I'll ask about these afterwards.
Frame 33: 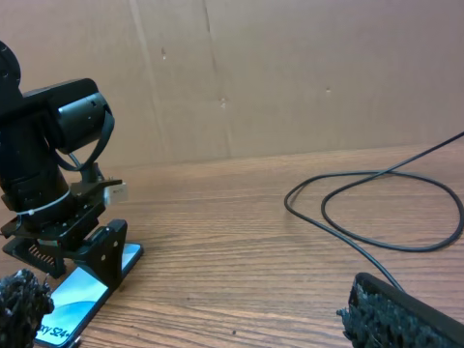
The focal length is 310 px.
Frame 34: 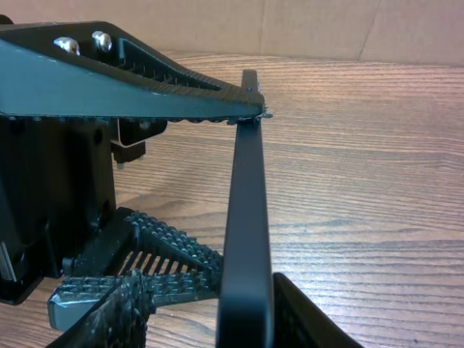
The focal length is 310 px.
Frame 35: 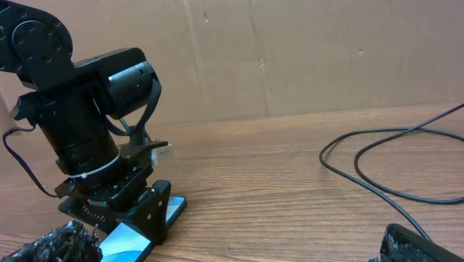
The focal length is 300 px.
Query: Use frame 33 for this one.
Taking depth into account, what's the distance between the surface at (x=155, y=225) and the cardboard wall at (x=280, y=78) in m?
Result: Roughly 0.338 m.
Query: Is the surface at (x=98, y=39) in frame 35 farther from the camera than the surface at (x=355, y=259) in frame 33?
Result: Yep.
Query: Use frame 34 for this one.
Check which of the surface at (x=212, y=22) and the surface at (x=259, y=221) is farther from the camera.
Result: The surface at (x=212, y=22).
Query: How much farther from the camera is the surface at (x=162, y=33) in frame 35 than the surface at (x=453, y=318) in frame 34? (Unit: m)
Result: 0.347 m.
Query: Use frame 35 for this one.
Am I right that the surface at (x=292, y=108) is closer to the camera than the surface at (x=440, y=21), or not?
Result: Nope.
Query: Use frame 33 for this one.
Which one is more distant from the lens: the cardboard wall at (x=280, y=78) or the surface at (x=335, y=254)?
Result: The cardboard wall at (x=280, y=78).
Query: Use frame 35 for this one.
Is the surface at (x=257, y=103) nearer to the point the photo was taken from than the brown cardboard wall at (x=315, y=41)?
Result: Nope.
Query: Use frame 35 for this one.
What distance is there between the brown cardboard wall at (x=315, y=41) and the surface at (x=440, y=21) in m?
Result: Roughly 0.204 m.
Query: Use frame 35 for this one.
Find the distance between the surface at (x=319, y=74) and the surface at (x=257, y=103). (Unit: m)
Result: Roughly 0.146 m.
